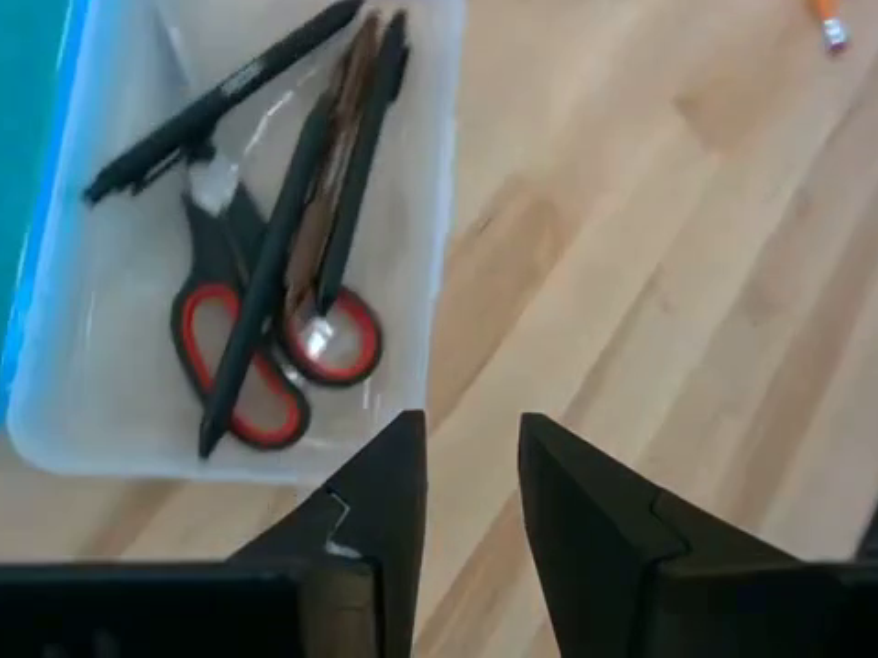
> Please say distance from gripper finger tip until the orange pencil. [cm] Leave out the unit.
40.7
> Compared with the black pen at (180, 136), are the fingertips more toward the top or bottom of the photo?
bottom
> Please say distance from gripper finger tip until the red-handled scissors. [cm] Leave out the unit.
14.9
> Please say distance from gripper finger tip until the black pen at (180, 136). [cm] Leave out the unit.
18.3
